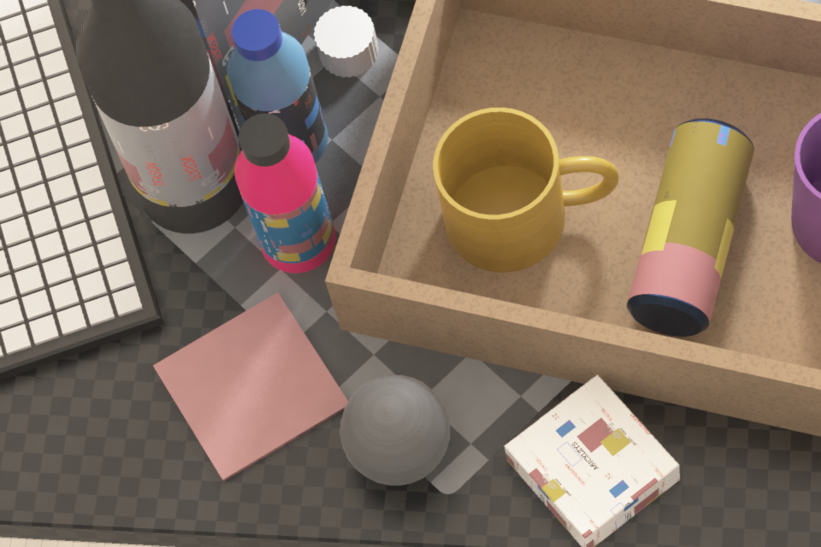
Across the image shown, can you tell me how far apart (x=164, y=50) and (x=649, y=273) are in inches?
13.07

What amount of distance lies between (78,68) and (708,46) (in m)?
0.427

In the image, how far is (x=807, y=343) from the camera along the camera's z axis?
1635 millimetres

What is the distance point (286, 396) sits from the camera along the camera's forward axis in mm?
1658

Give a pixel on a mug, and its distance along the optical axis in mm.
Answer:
[507,181], 1702 mm

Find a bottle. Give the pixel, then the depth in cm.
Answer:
(275, 79), 162.9 cm

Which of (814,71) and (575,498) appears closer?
(575,498)

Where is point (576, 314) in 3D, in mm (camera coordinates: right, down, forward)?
(107, 27, 1661)

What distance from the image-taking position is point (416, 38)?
1677 mm

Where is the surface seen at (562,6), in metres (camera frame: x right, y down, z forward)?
(0.101, -0.178, 1.725)

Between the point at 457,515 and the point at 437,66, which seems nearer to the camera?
the point at 457,515

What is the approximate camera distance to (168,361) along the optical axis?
1.678m

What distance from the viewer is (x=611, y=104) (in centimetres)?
172.2

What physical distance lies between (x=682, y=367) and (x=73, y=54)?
0.488 m

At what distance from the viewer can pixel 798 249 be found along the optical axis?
5.457ft

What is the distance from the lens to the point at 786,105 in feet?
5.604

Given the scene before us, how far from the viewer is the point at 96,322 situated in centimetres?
168.0

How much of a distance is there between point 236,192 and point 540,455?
27.7 centimetres
